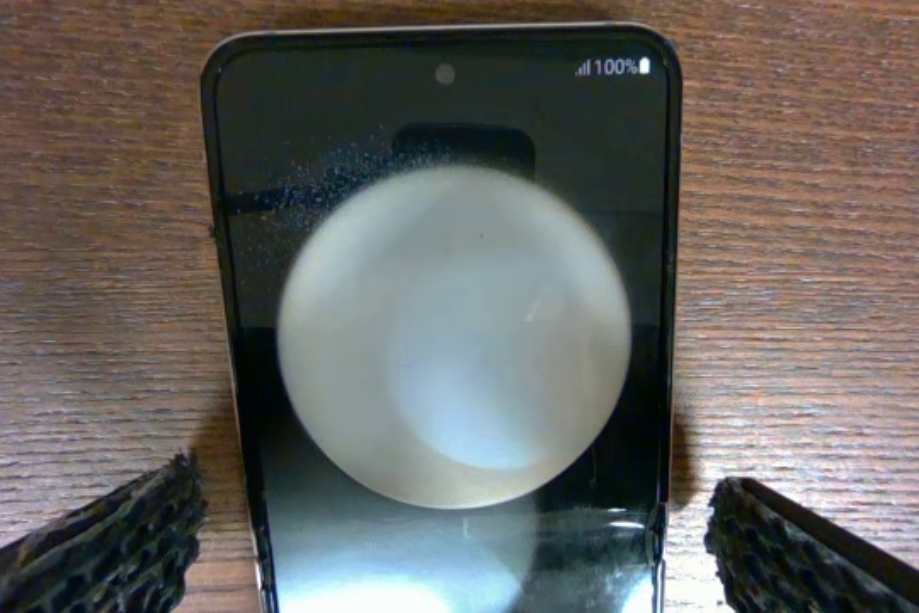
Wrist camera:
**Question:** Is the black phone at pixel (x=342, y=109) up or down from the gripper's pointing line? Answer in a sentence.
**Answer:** Go up.

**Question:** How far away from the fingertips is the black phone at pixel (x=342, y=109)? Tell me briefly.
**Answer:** My estimate: 2.6 in.

